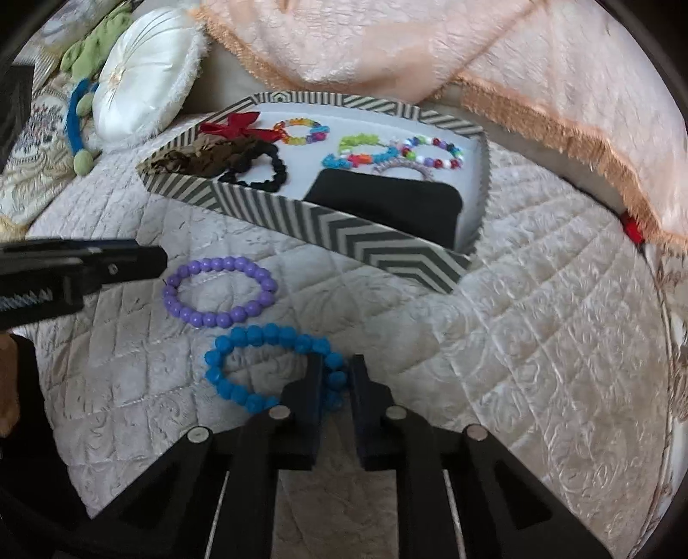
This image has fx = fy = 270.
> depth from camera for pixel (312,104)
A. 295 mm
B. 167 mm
A. 295 mm
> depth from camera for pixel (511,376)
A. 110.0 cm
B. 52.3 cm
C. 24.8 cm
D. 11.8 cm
D. 11.8 cm
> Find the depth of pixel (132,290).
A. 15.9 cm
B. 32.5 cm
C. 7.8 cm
A. 15.9 cm
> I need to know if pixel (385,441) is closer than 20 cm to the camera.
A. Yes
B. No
A. Yes
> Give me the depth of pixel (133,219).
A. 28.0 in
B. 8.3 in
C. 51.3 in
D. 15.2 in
B. 8.3 in
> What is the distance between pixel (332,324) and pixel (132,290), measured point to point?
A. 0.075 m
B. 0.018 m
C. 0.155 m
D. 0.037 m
C. 0.155 m
